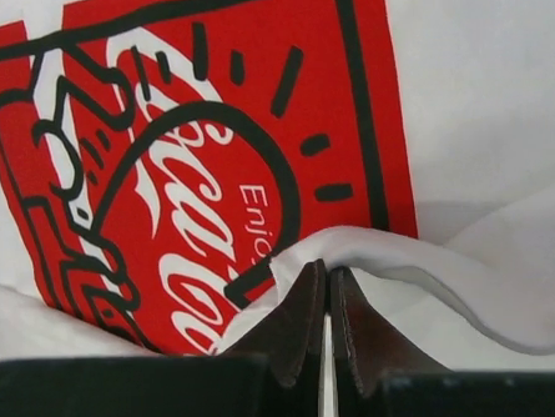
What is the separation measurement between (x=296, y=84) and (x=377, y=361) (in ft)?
0.390

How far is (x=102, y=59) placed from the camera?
22.7cm

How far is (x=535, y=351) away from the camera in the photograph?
14.9cm

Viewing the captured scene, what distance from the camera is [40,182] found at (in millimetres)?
289

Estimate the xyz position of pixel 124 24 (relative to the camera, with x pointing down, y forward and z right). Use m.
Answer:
(-0.076, 0.211, -0.063)

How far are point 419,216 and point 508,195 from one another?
1.19 inches

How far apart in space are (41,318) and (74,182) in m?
0.114

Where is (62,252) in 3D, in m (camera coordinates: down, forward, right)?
(0.026, 0.301, -0.125)

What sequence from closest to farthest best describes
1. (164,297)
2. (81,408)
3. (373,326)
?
(81,408)
(373,326)
(164,297)

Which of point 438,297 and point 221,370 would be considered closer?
point 221,370

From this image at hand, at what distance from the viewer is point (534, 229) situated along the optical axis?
14.2 centimetres

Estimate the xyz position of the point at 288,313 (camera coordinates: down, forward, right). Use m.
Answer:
(0.022, 0.101, 0.002)

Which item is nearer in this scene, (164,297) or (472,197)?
(472,197)

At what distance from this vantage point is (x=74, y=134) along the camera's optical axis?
0.257 metres

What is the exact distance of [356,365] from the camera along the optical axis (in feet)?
0.238

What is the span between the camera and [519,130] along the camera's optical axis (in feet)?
0.447

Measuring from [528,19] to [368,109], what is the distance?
0.054 meters

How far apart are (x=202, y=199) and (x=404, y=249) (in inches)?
3.89

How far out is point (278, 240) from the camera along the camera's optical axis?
0.200 meters

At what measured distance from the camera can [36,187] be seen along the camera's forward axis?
29.2 centimetres

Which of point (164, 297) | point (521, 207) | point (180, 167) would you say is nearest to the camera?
point (521, 207)

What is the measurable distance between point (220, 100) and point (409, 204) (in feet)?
0.274

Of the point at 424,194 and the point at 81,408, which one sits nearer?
the point at 81,408
